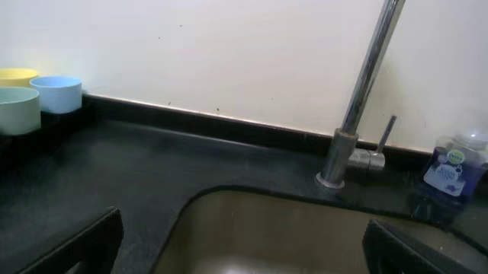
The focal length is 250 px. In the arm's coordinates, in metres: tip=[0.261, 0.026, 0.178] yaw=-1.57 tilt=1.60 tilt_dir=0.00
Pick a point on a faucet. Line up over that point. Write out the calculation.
Faucet: pixel (345, 155)
Spot straight below the gripper: below the picture
Gap right in the picture ≈ 0.165 m
Gap up in the picture ≈ 0.262 m
Picture right, in the arm's axes = (cos(yaw), sin(yaw)) = (cos(-1.57), sin(-1.57)) = (0.001, -1.000)
Picture up, in the arm's axes = (-sin(yaw), cos(yaw)) = (1.000, 0.001)
Move = gap right × picture right + gap up × picture up = 0.165 × (0.001, -1.000) + 0.262 × (1.000, 0.001) = (0.262, -0.165) m
New position = tip + move = (0.261, 0.026) + (0.262, -0.165) = (0.523, -0.139) m
Length of the move = √(0.262² + (-0.165)²) = 0.310 m
Lined up already (within 0.02 m)? 0.310 ≥ 0.02, so no
